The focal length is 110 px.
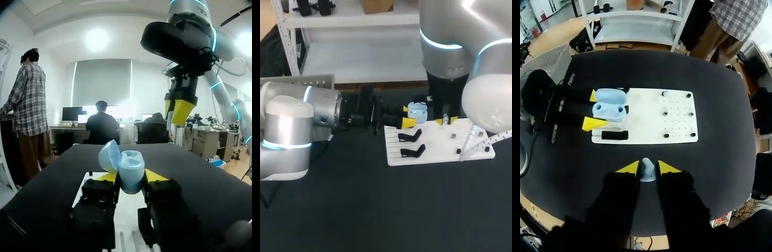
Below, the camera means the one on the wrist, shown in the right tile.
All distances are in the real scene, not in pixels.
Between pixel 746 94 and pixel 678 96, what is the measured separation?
1.384 ft

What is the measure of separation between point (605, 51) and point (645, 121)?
321 mm

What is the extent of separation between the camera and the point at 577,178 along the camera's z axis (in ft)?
0.81

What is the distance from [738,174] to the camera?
0.29m

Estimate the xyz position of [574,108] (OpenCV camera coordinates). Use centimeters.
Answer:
(-21.7, -5.0, 28.5)

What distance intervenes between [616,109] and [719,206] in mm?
471

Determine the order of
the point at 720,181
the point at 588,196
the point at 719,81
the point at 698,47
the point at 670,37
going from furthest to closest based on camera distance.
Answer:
1. the point at 670,37
2. the point at 698,47
3. the point at 719,81
4. the point at 720,181
5. the point at 588,196

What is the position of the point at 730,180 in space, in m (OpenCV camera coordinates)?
(0.312, 0.211, 0.287)

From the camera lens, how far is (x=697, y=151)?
0.30 meters

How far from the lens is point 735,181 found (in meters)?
0.29

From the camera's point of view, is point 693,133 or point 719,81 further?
point 719,81

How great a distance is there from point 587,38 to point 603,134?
162.3 centimetres

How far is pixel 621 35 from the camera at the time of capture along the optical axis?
1.09 metres

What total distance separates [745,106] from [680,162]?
418 millimetres

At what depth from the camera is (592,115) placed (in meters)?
0.29

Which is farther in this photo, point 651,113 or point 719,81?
point 719,81

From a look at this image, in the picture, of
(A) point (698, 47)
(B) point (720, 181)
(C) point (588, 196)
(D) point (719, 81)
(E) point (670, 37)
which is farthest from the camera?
(E) point (670, 37)

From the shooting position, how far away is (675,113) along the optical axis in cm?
30.7

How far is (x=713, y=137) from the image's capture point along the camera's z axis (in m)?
0.31

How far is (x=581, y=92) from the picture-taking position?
0.16 metres

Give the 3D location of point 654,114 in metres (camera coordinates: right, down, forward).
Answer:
(0.023, -0.032, 0.300)

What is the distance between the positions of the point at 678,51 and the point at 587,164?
5.219 feet

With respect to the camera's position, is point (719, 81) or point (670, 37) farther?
point (670, 37)
